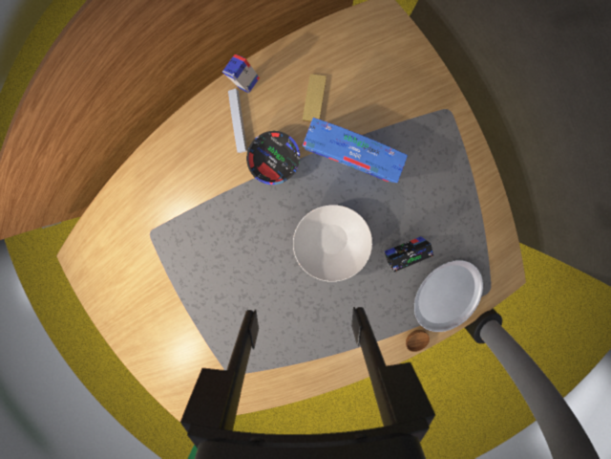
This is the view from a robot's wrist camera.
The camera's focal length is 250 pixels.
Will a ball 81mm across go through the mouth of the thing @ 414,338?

no

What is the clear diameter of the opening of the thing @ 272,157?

85mm

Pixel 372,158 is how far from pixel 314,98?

156mm

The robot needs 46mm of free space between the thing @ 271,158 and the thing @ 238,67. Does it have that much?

yes

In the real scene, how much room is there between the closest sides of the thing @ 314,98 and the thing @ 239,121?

108mm

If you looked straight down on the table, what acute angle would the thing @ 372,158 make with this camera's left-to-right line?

20°

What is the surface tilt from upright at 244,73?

0°

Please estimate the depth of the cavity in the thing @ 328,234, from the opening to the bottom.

37mm

